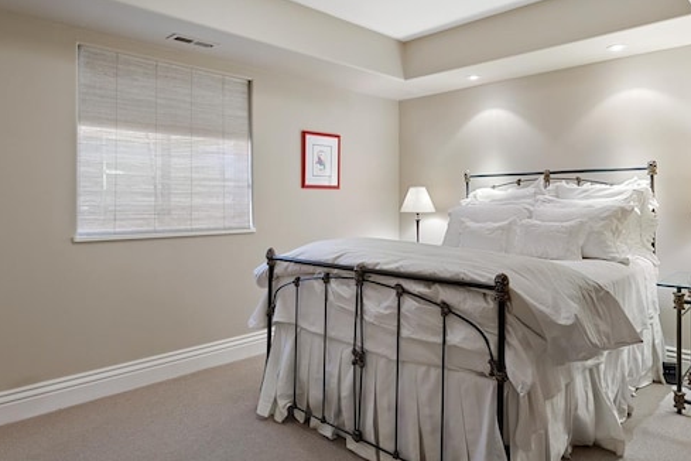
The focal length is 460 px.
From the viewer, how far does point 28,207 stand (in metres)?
2.96

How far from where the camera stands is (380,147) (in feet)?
16.6

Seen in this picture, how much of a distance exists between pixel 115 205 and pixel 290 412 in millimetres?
1853

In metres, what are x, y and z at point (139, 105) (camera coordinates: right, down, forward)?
(-1.47, -0.90, 3.40)

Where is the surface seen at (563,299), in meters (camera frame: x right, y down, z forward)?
(0.88, 0.28, 1.82)

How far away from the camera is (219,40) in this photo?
10.9 ft

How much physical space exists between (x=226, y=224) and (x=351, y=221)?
54.5 inches

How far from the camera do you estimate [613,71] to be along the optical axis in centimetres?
352

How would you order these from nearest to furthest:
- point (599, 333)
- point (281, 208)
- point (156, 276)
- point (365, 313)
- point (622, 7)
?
1. point (599, 333)
2. point (365, 313)
3. point (622, 7)
4. point (156, 276)
5. point (281, 208)

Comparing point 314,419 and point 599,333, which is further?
point 314,419

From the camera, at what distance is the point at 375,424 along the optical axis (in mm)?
2275

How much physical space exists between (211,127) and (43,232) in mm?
1377

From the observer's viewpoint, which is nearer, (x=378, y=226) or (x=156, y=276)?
(x=156, y=276)

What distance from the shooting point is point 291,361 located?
2.76 metres

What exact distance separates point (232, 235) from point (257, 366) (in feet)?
3.53

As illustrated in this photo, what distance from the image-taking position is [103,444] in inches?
101

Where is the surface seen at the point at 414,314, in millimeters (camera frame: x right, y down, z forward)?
(312, 371, 2054)

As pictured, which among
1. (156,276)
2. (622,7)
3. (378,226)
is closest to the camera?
(622,7)

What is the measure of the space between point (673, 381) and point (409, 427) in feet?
7.31

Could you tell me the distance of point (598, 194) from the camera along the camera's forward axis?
3288 millimetres

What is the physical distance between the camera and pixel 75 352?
10.4ft

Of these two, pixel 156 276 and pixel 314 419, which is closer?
pixel 314 419

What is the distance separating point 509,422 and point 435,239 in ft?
10.7
